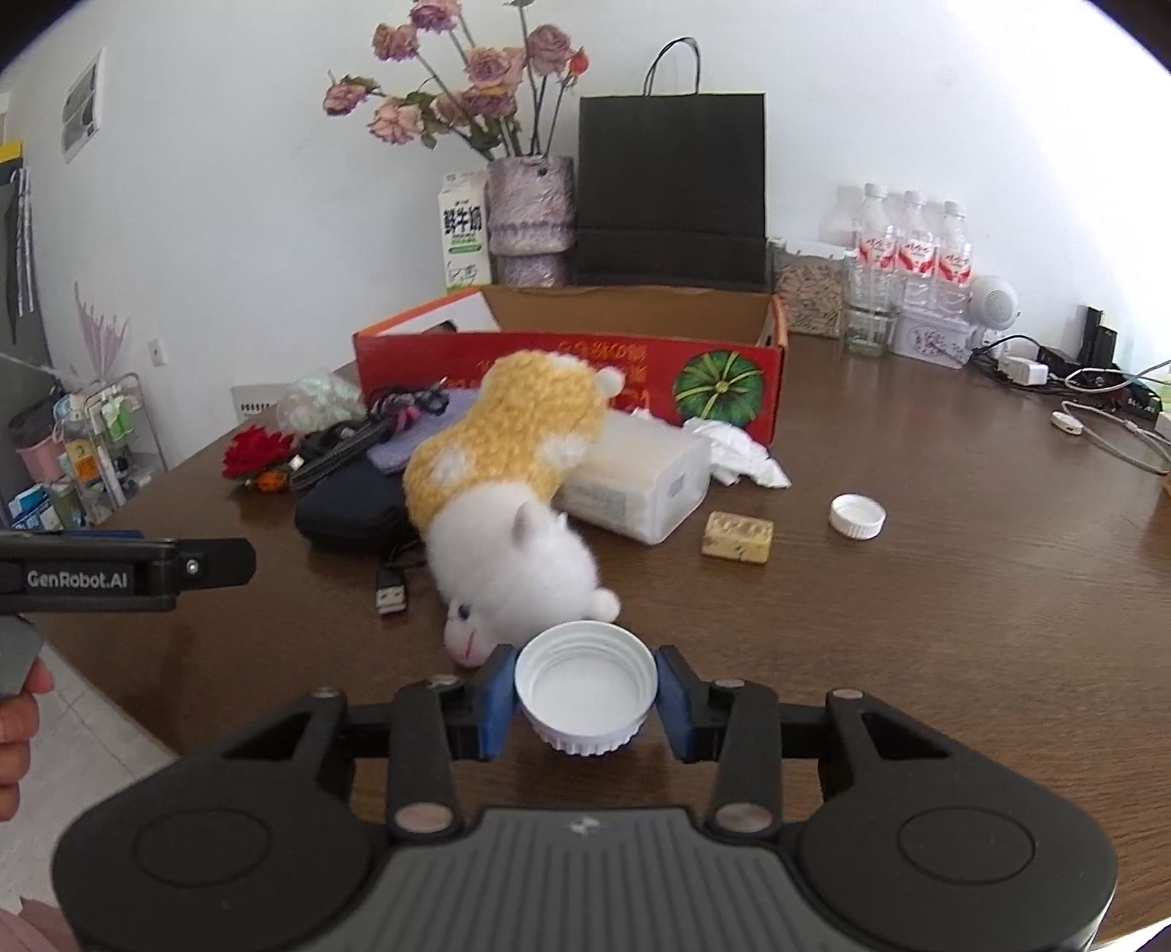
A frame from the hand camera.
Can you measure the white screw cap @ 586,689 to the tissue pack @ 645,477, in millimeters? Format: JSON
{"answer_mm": 139}
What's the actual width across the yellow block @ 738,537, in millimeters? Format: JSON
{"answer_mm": 32}
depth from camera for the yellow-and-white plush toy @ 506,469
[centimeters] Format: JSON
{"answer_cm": 21.6}
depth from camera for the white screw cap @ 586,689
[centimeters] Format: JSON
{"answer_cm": 12.6}
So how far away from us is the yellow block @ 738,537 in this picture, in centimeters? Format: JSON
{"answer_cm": 24.7}
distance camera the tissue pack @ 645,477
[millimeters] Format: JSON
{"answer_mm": 248}
